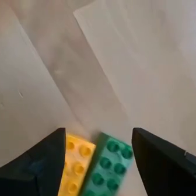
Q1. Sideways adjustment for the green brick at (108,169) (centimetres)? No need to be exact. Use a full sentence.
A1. In the left-right direction, the green brick at (108,169) is displaced from the claw by 1 centimetre right.

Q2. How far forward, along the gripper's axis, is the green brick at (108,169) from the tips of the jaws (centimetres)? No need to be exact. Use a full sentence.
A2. The green brick at (108,169) lies ahead of the gripper tips, along the gripper axis, by 4 centimetres.

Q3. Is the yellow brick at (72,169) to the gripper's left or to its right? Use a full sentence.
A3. The lateral correction needed for the yellow brick at (72,169) is to the left.

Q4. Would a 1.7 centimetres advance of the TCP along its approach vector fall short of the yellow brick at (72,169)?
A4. Yes

